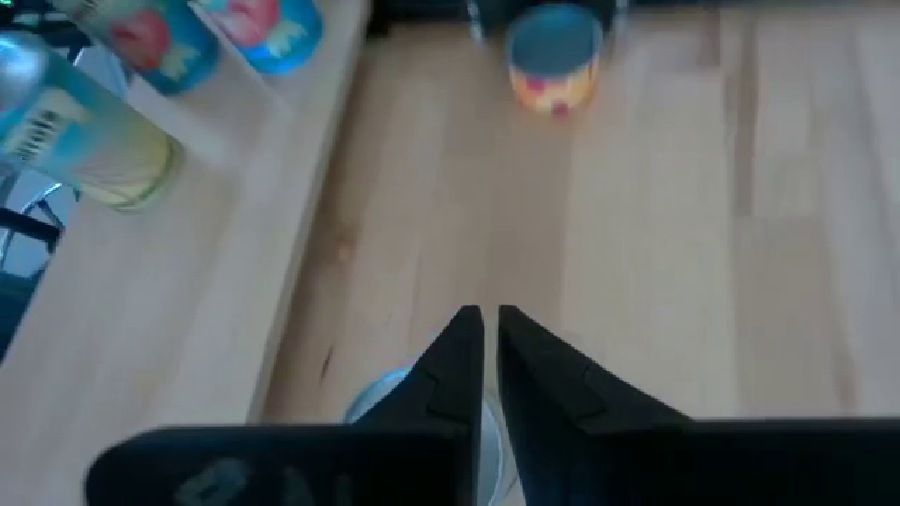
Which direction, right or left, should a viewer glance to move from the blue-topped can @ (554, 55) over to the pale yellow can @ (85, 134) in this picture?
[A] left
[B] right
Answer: [A]
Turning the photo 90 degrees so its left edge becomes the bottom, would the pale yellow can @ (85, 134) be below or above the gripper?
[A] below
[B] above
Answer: [A]
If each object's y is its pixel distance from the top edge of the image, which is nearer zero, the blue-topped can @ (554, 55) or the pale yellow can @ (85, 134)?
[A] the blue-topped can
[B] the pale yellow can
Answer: [A]
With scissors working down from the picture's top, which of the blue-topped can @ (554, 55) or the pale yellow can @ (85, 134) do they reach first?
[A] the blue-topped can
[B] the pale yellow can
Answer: [A]
